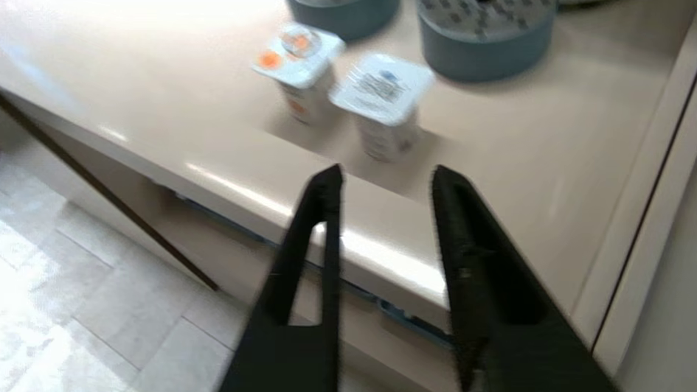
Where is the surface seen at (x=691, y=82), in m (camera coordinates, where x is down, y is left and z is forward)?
(-0.081, -0.245, 0.343)

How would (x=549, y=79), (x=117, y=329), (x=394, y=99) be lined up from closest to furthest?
(x=394, y=99), (x=549, y=79), (x=117, y=329)

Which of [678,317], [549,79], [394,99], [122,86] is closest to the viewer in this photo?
[678,317]

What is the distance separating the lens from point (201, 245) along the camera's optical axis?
1.009m

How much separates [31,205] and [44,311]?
466mm

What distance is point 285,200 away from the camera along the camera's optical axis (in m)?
0.398

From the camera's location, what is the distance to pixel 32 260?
64.14 inches

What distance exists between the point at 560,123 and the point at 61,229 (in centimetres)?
174.3

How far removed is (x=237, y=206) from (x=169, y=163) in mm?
97

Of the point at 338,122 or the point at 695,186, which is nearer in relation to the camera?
the point at 695,186

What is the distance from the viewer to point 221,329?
4.347 feet

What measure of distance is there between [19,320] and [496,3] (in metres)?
1.708

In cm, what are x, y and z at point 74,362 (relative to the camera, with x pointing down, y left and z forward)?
(48.6, 79.9, 138.8)

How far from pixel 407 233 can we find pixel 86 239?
156.2cm

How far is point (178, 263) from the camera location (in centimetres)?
118.2

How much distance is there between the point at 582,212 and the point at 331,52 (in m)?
0.228

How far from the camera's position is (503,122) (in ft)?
1.292

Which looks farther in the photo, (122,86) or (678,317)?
(122,86)

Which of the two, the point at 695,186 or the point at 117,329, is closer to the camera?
the point at 695,186

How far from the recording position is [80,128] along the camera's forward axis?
1.693 ft

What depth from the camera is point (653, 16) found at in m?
0.419

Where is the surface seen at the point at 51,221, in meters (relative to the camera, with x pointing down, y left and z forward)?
(0.090, 1.056, 1.699)

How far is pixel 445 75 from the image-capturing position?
0.433 m
